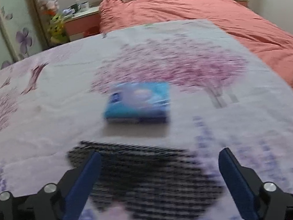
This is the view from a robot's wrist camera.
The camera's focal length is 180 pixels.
how wide the blue packet @ (137, 106) is? No need to be exact.
68 mm.
Please compute the straight-line distance between the blue packet @ (137, 106) and the flower-print tablecloth @ (18, 121). No need to be exact.
192 mm.
